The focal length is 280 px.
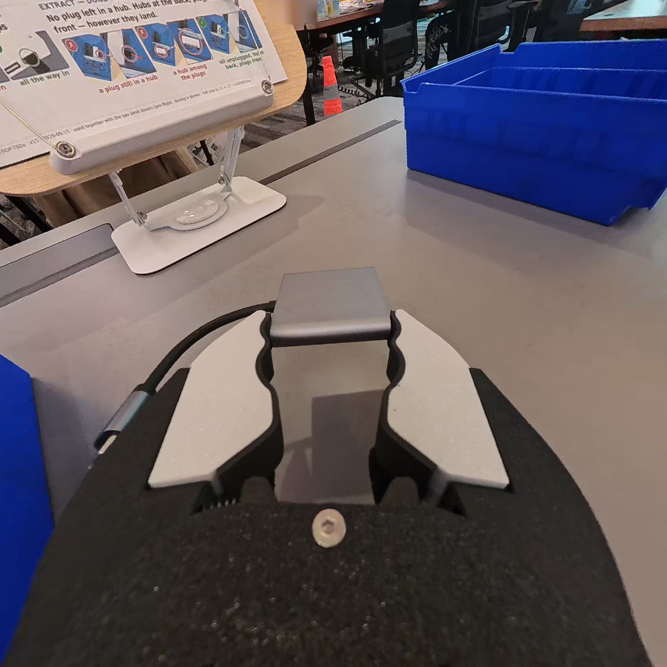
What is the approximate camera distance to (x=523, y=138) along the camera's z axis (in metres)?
0.287

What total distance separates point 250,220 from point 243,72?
0.148m

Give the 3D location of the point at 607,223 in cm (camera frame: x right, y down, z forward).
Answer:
(27.2, -10.9, 27.9)

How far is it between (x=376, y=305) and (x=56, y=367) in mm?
308

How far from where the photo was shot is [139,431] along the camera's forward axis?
0.070m

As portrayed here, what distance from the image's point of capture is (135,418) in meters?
0.073

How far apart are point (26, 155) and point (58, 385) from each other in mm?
186

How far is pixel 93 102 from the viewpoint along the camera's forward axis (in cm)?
23.4

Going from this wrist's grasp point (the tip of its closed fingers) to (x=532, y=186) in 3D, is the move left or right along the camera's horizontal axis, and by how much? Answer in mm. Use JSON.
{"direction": "right", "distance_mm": 221}

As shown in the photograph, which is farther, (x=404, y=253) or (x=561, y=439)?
(x=404, y=253)

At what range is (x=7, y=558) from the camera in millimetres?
133

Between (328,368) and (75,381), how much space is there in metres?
0.223

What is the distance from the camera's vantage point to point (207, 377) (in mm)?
86

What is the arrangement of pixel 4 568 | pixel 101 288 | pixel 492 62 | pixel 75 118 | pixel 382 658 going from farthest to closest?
pixel 492 62 → pixel 101 288 → pixel 75 118 → pixel 4 568 → pixel 382 658

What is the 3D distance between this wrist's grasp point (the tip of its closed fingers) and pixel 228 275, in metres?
0.213

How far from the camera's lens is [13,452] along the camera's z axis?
0.177 meters

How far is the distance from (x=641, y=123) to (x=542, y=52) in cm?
27.7

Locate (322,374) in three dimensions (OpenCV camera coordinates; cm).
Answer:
(-0.9, 3.2, 21.7)

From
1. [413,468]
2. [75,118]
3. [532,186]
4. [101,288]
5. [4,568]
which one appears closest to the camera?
[413,468]

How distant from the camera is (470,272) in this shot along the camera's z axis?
26.7 centimetres

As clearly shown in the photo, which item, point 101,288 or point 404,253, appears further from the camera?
point 101,288

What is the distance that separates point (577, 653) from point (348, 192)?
0.437 m

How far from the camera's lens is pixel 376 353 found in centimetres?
22.2

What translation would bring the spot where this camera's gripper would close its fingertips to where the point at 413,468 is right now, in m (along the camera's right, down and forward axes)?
(0.020, 0.042, -0.077)

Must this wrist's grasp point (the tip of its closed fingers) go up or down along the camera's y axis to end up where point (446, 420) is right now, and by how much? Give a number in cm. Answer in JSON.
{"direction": "down", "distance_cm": 3.2}

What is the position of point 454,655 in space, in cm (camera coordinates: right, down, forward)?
(1.6, 4.2, 3.7)

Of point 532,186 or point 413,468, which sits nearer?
point 413,468
